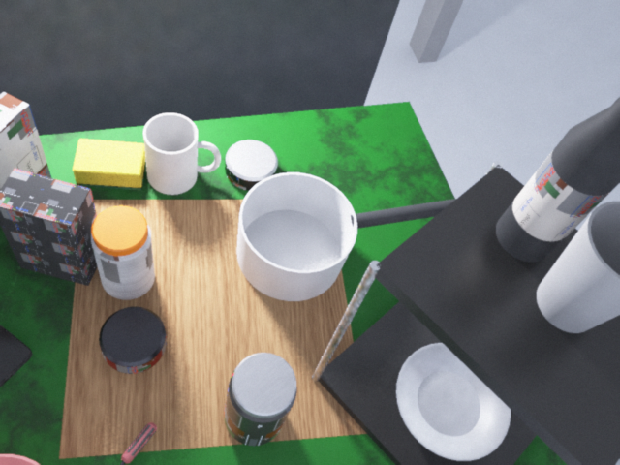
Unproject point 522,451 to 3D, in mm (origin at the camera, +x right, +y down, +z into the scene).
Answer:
(288, 297, 825)

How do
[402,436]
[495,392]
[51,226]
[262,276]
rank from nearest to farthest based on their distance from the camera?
[495,392] < [51,226] < [402,436] < [262,276]

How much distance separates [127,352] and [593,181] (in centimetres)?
58.5

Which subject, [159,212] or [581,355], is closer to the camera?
[581,355]

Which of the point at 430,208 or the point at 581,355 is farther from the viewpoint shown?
the point at 430,208

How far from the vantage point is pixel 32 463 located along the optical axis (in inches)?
26.81

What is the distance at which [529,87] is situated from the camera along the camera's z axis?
267.2 centimetres

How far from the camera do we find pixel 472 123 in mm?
2491

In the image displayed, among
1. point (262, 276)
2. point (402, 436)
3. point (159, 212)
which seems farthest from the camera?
point (159, 212)

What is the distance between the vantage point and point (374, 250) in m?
0.98

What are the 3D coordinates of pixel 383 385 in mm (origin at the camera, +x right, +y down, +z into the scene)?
(101, 211, 842)

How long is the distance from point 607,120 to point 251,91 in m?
0.90

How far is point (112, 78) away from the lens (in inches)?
45.19

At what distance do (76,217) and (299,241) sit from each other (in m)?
0.35

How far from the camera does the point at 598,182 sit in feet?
1.64

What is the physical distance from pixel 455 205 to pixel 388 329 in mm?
309

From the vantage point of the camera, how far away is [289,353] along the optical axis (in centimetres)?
86.2

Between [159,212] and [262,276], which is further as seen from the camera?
[159,212]

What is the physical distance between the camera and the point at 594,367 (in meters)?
0.56

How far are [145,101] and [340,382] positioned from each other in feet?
2.33

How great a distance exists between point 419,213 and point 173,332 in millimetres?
392

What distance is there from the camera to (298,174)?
2.998 feet

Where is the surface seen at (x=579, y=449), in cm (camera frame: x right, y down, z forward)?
(22.8, 18.4, 51.4)
